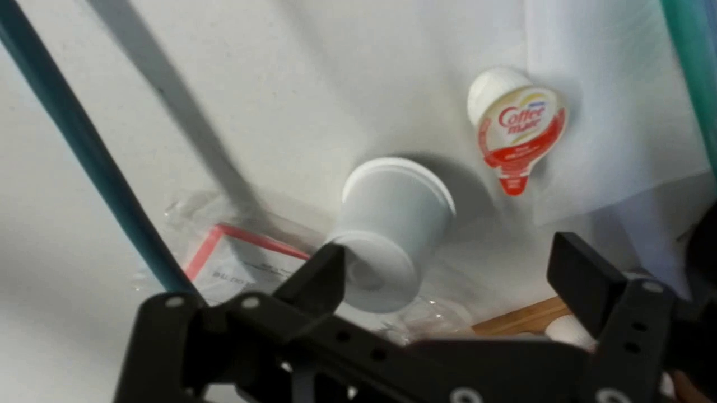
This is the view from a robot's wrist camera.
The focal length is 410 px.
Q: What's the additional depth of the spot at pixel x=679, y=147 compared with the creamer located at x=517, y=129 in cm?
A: Approximately 5.9cm
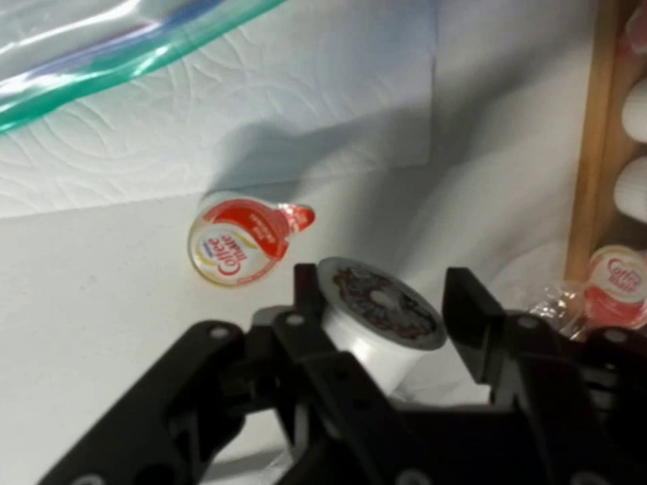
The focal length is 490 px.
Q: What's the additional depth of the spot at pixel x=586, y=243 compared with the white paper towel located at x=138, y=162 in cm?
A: Approximately 5.0cm
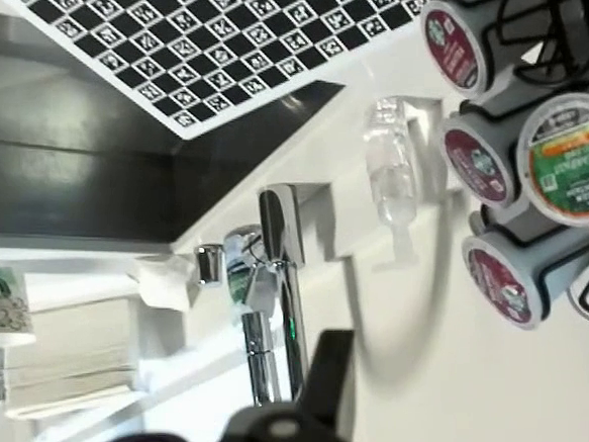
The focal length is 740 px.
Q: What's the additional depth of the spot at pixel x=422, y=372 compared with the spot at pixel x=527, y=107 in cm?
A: Approximately 53.0cm
